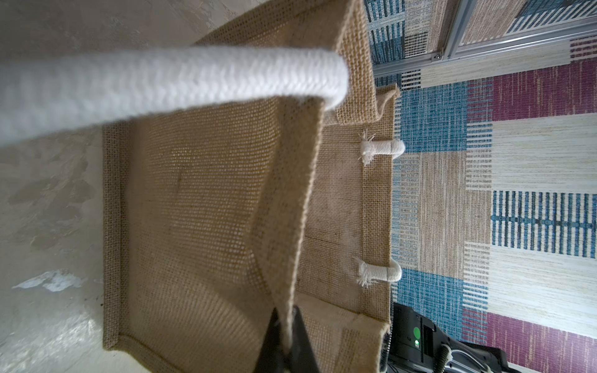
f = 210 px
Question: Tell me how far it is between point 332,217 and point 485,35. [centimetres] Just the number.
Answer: 77.3

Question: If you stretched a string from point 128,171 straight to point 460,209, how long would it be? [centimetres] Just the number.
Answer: 88.1

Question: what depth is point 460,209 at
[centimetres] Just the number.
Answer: 69.6

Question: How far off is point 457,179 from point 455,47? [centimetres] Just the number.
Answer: 39.4

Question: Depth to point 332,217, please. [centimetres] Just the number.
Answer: 26.0

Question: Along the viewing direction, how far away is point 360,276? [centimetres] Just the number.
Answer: 24.1

